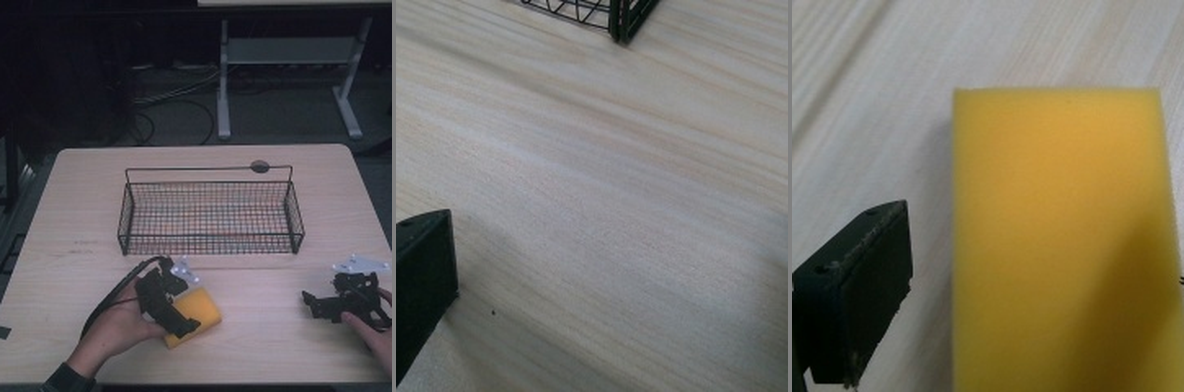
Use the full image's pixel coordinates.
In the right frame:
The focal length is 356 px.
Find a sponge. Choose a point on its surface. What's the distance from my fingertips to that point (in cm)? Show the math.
Where the fingertips would meet: at (1049, 219), depth ~ 11.4 cm
Sponge: at (1065, 178), depth ~ 11.0 cm
Ahead = object depth - fingertip depth = 11.0 - 11.4 = -0.4 cm
Right of the fingertips ~ 0.5 cm
Down from the fingertips ~ -1.3 cm
Total distance = sqrt(ahead**2 + right**2 + down**2) = sqrt((-0.4)**2 + 0.5**2 + (-1.3)**2) = 1.4 cm
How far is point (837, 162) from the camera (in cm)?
13.6
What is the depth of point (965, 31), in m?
0.150
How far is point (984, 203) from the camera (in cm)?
10.8
